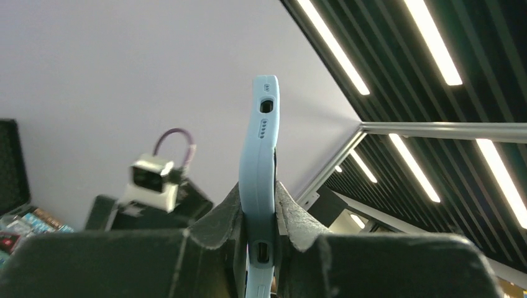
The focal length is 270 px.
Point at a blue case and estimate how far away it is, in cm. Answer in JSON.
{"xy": [260, 149], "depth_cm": 9.9}
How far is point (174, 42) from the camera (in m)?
0.744
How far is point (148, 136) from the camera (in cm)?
75.6
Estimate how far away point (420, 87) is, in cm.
228.3
